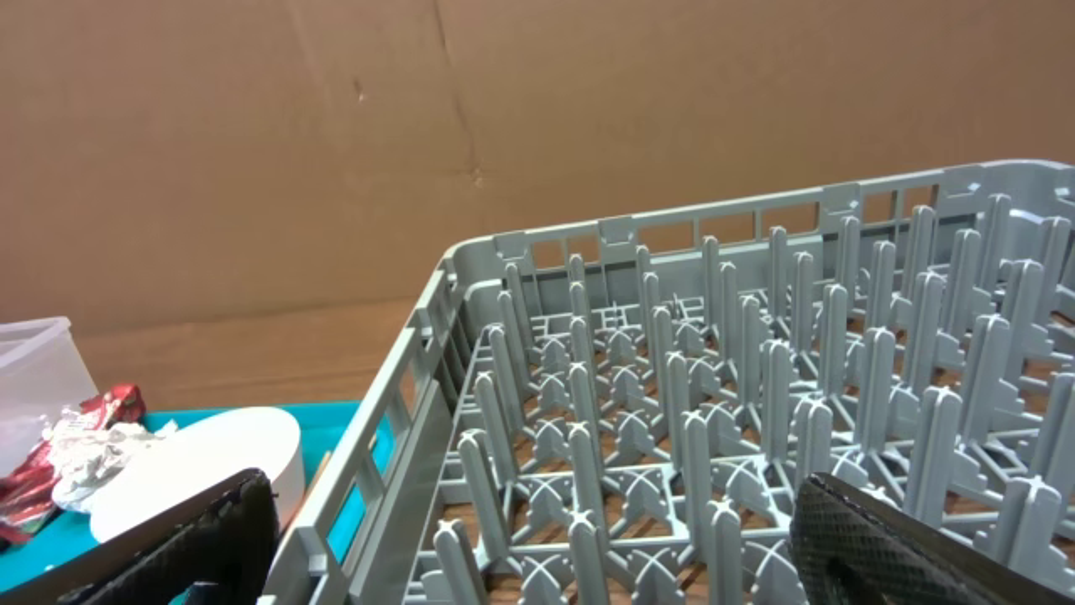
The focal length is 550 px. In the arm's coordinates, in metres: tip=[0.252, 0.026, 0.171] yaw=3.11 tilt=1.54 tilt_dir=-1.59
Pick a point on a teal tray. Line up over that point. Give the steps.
Teal tray: pixel (64, 540)
Spot straight below the gripper: below the image
Offset right in the image ≈ -0.358 m
Offset up in the image ≈ 0.185 m
Image right, in the arm's axes = (cos(yaw), sin(yaw)) = (cos(3.11), sin(3.11)) = (-1.000, 0.032)
Image up, in the arm's axes = (-sin(yaw), cos(yaw)) = (-0.032, -1.000)
Move = offset right * image right + offset up * image up = -0.358 * (-1.000, 0.032) + 0.185 * (-0.032, -1.000) = (0.352, -0.196) m
Target = tip + move = (0.252, 0.026) + (0.352, -0.196) = (0.604, -0.170) m
Length of the move = sqrt(0.352^2 + (-0.196)^2) = 0.403 m
Lined up already (within 0.02 m)? 0.403 >= 0.02, so no
